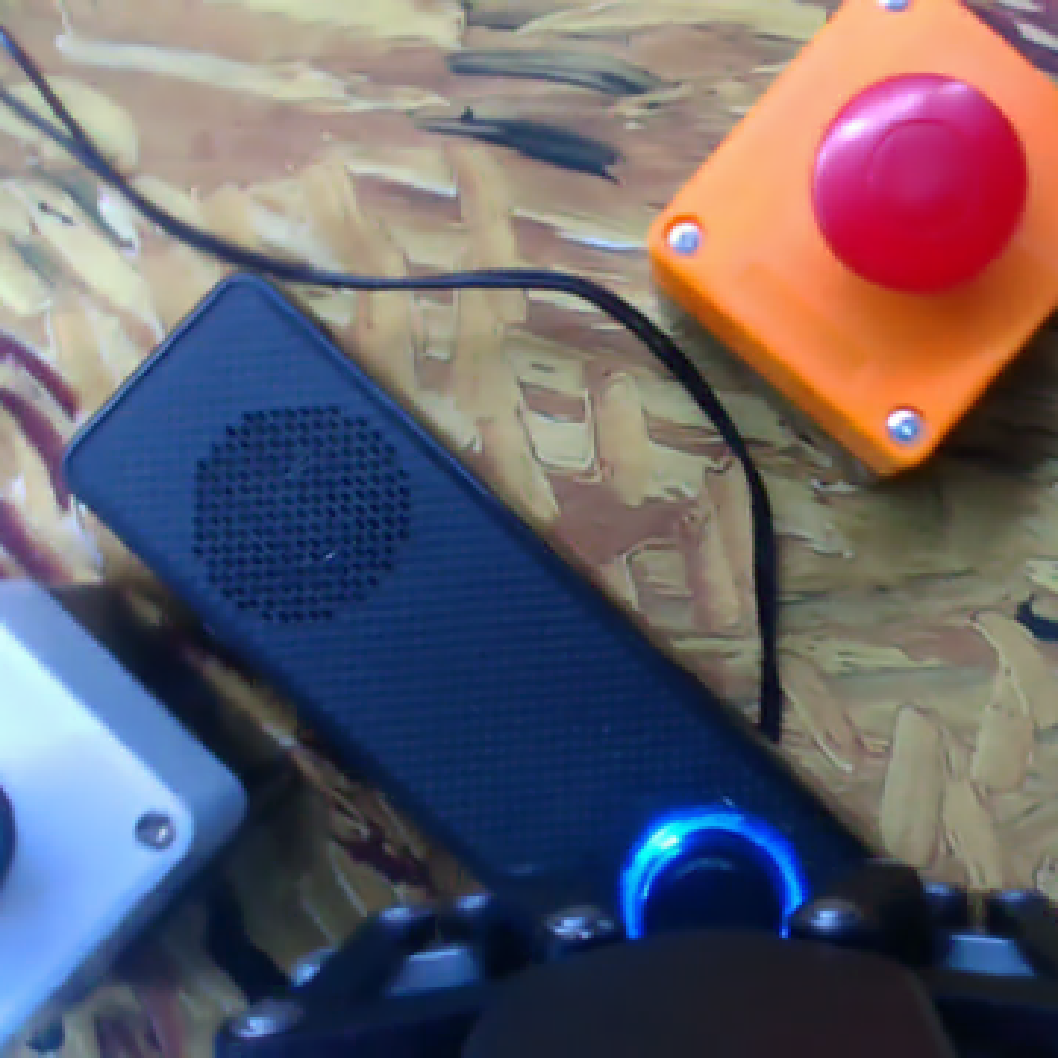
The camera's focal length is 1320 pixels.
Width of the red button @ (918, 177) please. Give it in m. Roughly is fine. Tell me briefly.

The red button @ (918, 177) is roughly 0.04 meters across.

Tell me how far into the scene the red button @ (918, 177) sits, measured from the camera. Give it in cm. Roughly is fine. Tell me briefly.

The z-distance from the camera to the red button @ (918, 177) is 24 centimeters.

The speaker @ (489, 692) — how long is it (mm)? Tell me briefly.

Measured along its longest side, the speaker @ (489, 692) is about 146 millimeters.

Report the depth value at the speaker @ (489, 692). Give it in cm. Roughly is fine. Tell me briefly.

From the viewpoint of this photo, the speaker @ (489, 692) is 27 centimeters away.

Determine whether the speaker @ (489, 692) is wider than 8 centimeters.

No

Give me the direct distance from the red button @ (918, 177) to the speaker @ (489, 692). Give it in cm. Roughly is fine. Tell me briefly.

The 3D distance between the red button @ (918, 177) and the speaker @ (489, 692) comes to 13 centimeters.

